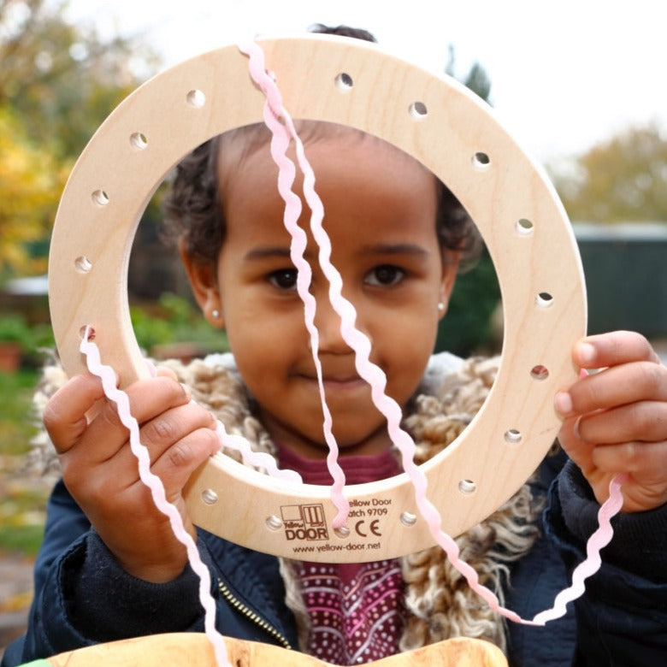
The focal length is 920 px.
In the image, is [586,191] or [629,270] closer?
[629,270]

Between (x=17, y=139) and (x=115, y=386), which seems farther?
(x=17, y=139)

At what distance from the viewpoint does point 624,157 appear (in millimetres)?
8953

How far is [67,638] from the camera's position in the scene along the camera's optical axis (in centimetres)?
81

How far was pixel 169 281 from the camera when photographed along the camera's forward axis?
267 inches

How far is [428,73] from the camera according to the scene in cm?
63

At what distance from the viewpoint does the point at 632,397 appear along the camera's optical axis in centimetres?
70

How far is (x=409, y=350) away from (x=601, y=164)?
28.0ft

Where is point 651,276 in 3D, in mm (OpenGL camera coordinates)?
(2514, 450, -7250)

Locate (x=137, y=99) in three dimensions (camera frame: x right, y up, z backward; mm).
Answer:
(-145, 173, -676)

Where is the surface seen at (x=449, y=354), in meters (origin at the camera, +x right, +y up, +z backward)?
(0.15, -0.03, -1.21)

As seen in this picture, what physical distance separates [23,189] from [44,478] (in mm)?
3225

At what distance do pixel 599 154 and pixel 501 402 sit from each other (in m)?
8.91

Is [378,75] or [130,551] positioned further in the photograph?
[130,551]

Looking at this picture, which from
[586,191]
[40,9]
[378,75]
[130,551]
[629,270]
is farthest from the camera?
[586,191]

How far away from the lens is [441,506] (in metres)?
0.72

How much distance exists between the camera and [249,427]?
107 cm

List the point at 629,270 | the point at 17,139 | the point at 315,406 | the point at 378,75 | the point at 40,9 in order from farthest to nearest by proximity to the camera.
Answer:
the point at 629,270 > the point at 17,139 > the point at 40,9 > the point at 315,406 > the point at 378,75

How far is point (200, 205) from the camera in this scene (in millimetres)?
1113

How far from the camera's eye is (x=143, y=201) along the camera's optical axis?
27.8 inches

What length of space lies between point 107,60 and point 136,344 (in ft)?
15.0

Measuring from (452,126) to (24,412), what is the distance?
368cm

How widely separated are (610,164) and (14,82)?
20.4 ft
